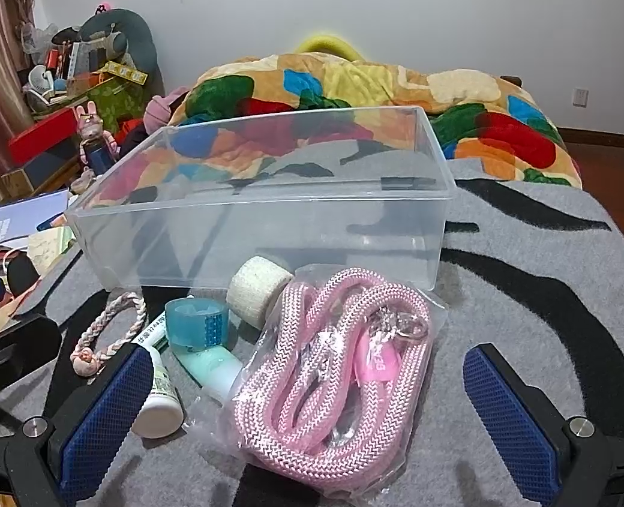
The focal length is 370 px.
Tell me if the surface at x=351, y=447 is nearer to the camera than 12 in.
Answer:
yep
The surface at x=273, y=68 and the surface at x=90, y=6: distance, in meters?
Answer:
1.605 m
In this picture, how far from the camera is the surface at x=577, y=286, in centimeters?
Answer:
20.0 cm
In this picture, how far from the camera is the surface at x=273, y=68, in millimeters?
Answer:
805 mm
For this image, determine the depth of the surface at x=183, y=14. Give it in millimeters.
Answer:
1498 mm
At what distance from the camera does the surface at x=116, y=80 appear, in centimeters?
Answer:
147.3 cm
